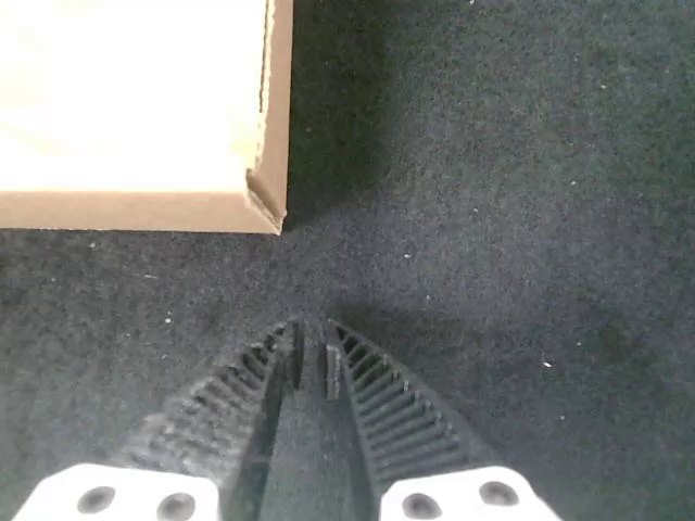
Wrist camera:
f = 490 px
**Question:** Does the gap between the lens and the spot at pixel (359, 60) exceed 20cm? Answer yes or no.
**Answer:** no

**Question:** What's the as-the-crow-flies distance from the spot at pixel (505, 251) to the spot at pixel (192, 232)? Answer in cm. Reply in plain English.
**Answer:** Approximately 8.7cm.

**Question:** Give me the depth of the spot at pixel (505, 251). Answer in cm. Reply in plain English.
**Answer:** 13.9cm, roughly.

